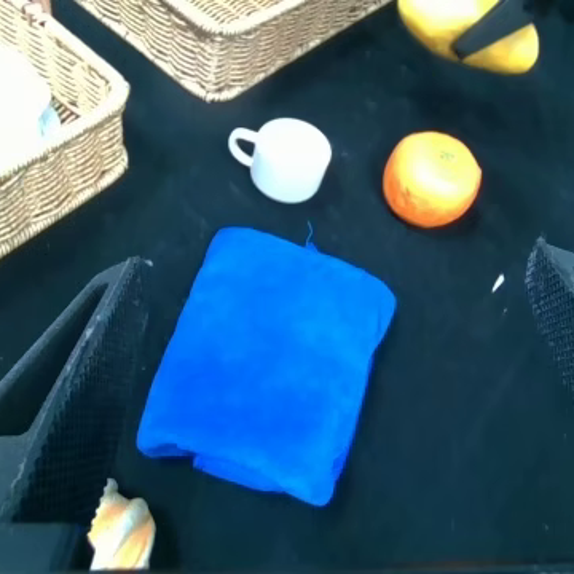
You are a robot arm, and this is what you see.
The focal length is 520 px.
Operator: What width must the gripper clear to close on the cream cup located at (290, 160), in centimeters? A rough figure will do.
Robot: 6
